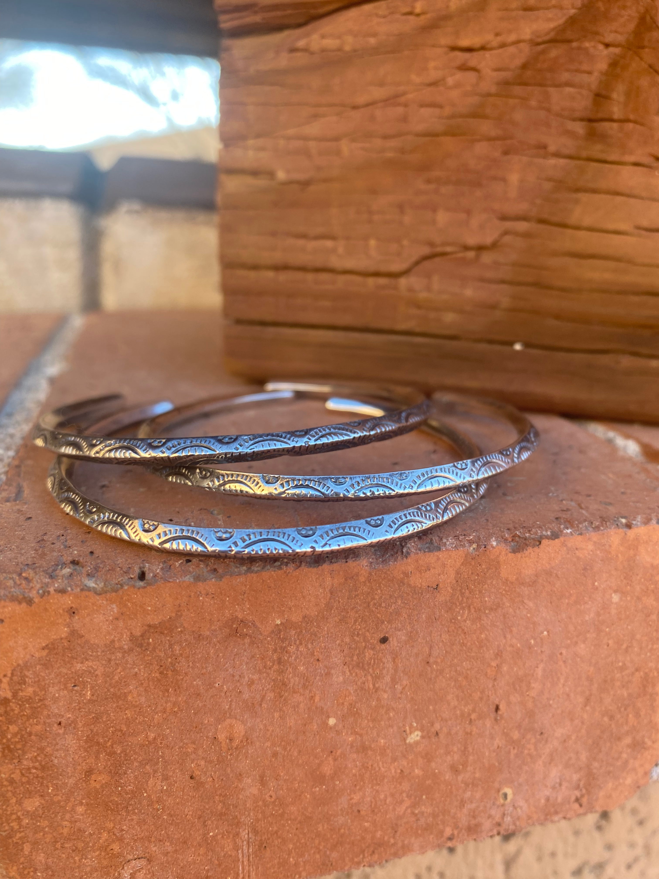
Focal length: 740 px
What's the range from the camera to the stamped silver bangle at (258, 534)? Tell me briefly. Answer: In this image, the depth of the stamped silver bangle at (258, 534) is roughly 10.5 cm.
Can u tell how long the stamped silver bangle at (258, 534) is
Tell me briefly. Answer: The actual length of the stamped silver bangle at (258, 534) is close to 6.0 cm.
